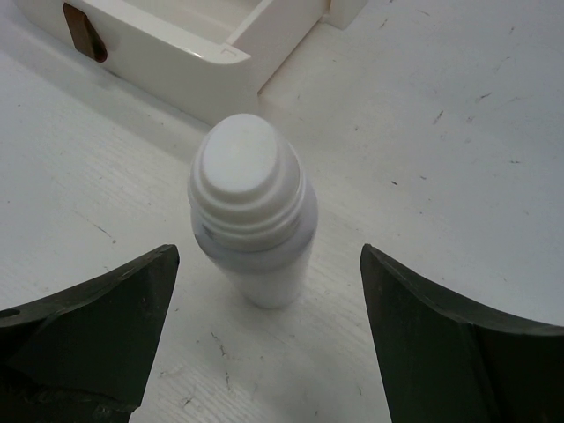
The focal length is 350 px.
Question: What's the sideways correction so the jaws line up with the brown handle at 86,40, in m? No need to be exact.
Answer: Left: 0.13 m

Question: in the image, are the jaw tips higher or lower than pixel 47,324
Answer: Higher

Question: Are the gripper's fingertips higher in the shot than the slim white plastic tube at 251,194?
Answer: No

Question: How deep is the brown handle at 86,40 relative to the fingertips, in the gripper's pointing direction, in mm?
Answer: 167 mm

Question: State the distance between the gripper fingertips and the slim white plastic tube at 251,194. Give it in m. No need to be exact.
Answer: 0.07 m

